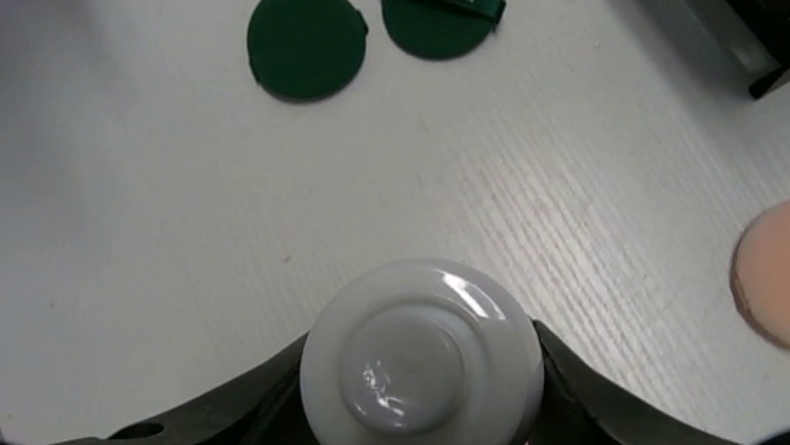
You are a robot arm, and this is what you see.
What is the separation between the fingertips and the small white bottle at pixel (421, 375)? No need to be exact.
About 7 centimeters straight-line.
